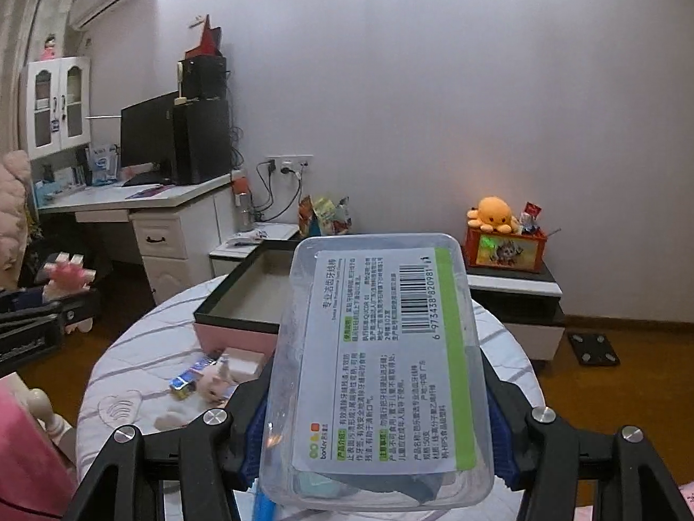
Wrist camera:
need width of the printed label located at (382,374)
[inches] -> 1.8 inches
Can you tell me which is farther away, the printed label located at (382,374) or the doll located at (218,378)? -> the doll
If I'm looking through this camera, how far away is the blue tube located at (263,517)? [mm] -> 180 millimeters
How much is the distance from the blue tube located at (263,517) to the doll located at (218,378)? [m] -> 0.150 meters
